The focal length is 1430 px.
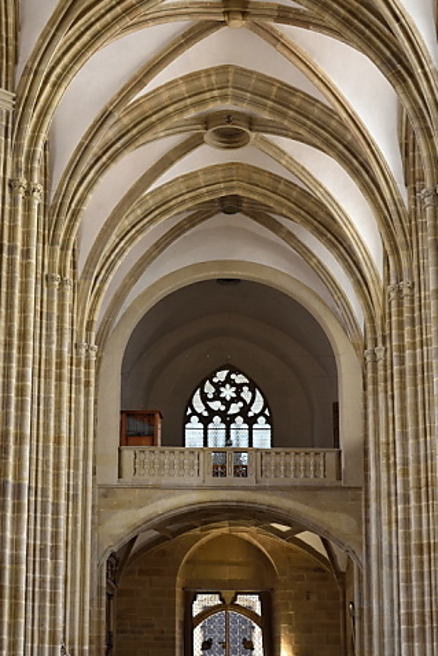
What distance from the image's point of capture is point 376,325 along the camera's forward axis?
27679 mm

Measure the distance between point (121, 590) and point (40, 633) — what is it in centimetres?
1295

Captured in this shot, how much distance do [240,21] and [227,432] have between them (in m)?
16.0

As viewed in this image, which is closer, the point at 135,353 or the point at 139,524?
the point at 139,524

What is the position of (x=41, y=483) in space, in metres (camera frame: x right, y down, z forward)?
(-2.89, 2.53, 23.57)

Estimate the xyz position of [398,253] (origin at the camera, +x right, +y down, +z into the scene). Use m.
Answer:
(3.02, -1.25, 23.90)

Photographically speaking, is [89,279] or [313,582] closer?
[89,279]

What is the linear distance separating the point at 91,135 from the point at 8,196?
4940mm

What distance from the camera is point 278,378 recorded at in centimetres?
3622

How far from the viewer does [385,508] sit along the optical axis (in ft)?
88.0

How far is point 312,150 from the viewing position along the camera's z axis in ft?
86.5

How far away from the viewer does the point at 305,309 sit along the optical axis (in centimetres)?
3461

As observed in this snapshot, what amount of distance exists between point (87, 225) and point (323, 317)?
750cm

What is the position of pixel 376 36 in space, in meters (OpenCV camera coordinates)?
(2.20, -4.05, 19.62)

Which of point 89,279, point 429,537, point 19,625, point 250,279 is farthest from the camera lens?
point 250,279

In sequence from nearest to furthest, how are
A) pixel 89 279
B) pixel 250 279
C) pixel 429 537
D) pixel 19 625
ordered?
pixel 19 625, pixel 429 537, pixel 89 279, pixel 250 279

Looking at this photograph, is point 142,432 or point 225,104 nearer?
point 225,104

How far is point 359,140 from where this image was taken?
76.8 feet

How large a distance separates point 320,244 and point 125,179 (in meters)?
5.36

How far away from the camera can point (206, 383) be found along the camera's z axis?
36249 mm

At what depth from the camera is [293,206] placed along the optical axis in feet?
93.7

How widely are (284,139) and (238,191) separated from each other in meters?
2.37

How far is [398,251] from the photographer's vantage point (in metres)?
23.9
